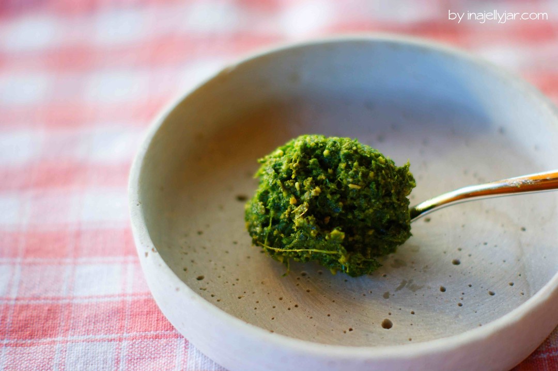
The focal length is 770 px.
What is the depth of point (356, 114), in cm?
26.3
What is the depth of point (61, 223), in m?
0.247
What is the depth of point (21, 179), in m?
0.261
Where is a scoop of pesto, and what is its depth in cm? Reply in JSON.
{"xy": [330, 204], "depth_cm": 20.3}
